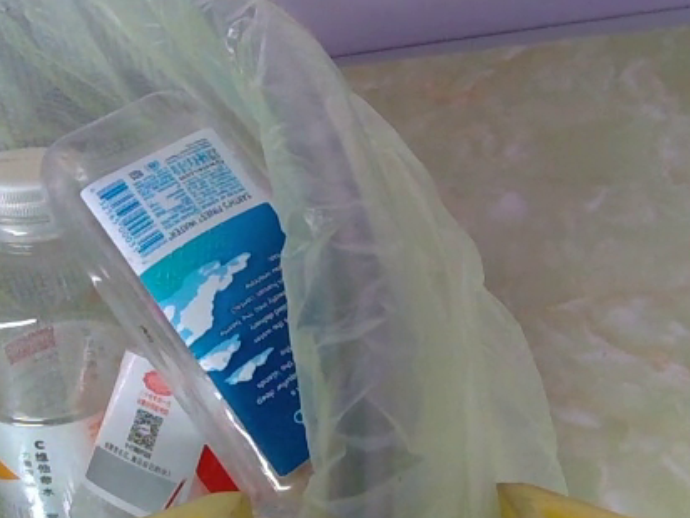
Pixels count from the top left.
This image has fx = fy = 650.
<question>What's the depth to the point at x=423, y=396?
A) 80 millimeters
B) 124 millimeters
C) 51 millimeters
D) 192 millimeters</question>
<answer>A)</answer>
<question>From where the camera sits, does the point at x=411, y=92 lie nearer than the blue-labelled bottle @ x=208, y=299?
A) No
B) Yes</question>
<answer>A)</answer>
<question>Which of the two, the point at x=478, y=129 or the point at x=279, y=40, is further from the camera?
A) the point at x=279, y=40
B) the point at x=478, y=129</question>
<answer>B)</answer>
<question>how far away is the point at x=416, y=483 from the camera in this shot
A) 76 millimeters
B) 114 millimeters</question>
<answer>A)</answer>
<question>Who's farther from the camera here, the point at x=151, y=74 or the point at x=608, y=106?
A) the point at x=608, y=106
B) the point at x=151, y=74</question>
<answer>A)</answer>
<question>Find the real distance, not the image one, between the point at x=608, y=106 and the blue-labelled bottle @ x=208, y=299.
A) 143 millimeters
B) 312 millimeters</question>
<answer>B)</answer>
